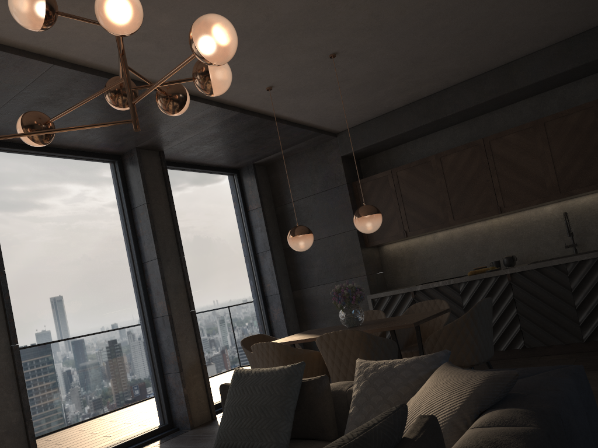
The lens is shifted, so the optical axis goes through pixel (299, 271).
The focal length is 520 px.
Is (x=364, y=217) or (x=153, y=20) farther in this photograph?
(x=364, y=217)

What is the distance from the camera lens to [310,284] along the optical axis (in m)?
7.01

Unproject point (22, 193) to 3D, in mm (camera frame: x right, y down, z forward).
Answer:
(-2500, -699, 4662)

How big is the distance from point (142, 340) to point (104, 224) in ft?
4.12

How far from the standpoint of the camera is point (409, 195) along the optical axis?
20.5ft

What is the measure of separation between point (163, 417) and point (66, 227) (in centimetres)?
217

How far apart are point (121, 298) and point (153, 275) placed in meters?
0.39

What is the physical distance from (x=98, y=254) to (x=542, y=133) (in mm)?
4711

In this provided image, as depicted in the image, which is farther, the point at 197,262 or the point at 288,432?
the point at 197,262

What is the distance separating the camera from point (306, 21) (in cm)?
372

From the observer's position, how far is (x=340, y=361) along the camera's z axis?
141 inches

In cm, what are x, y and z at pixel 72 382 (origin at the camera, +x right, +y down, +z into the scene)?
(-206, 101, 470)

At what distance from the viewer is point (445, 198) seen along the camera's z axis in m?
5.99

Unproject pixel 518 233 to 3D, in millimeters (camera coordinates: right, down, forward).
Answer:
(2514, -437, 5898)

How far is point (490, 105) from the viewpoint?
572 centimetres

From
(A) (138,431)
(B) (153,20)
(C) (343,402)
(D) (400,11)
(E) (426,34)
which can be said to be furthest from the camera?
(A) (138,431)

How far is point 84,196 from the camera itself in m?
5.17

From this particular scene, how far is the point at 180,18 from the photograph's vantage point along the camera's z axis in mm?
3362

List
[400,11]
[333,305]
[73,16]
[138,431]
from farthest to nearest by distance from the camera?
1. [333,305]
2. [138,431]
3. [400,11]
4. [73,16]

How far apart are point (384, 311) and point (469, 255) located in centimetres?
122

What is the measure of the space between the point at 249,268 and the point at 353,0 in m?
4.01

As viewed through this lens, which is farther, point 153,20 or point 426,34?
point 426,34

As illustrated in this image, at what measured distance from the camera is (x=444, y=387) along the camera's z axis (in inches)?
81.2
